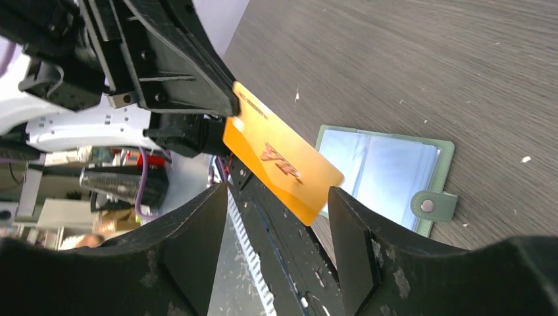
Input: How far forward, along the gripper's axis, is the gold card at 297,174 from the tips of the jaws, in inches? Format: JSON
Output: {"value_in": 0.6}
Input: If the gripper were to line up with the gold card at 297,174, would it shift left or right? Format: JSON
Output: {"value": "right"}
